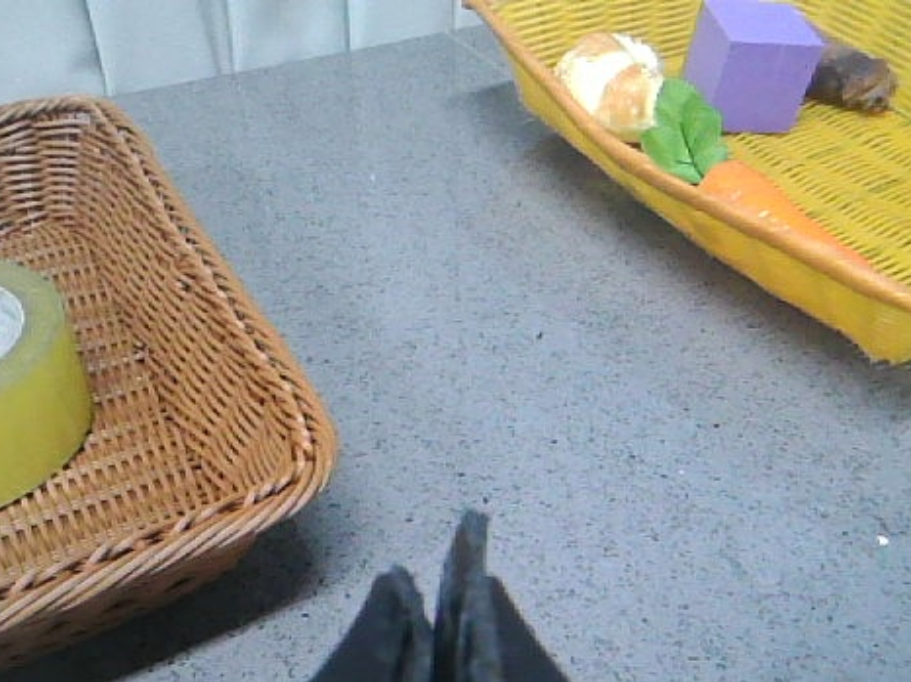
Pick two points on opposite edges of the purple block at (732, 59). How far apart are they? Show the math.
Real size ≈ 7.6 cm
Endpoints: (691, 48), (807, 81)
Apparent size = √((807 - 691)² + (81 - 48)²) = 121 px
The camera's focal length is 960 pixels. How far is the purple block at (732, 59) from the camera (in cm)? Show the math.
Depth = focal length × real size / apparent size = 960 × 7.6 / 121 = 60.3 cm
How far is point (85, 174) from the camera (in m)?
0.52
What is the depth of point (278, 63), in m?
0.73
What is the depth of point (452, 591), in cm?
11.2
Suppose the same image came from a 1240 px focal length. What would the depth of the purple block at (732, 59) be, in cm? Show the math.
Depth = focal length × real size / apparent size = 1240 × 7.6 / 121 = 77.9 cm
